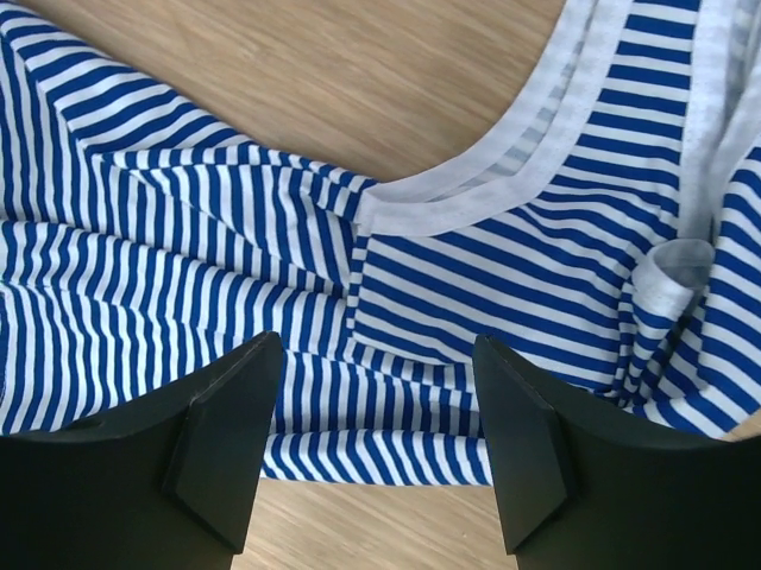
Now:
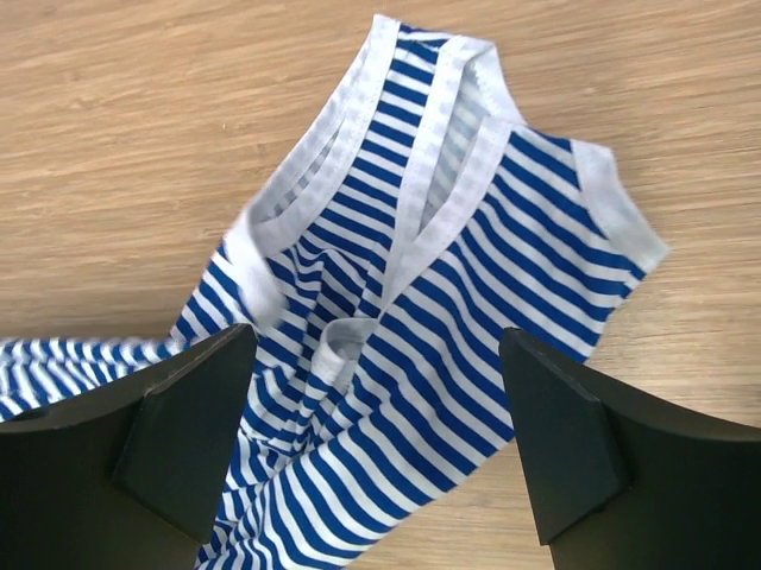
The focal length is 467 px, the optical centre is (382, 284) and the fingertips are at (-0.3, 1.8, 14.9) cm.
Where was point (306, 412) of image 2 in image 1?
[643, 353]
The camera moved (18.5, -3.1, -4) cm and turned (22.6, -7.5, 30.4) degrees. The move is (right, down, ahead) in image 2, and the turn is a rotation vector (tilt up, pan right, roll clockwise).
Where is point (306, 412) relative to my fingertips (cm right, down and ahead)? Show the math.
Match in image 1: (643, 353)
Lens distortion: small
Corrected for the turn = (643, 353) rotated by (-22.6, 7.5, -30.4) degrees = (806, 372)
Shift in x = 806 - 306 = 500 px
Pixels from centre = 806 - 382 = 424 px
Depth = (focal length * move right - pixels from centre * move ahead) / shift = (467 * 18.5 - 424 * (-4)) / 500 = (8639.5 - (-1696)) / 500 = 10335.5 / 500 = 20.7 cm
Right of the camera = (x - centre x) * depth / focal length = (306 - 382) * 20.7 / 467 = -3.4 cm
Down from the camera = (y - centre y) * depth / focal length = (412 - 284) * 20.7 / 467 = 5.7 cm
From the fingertips = (right, down, depth) - fingertips = (-3.4, 5.7, 20.7) - (-0.3, 1.8, 14.9) = (-3.1, 3.9, 5.8) cm
Between the fingers? no
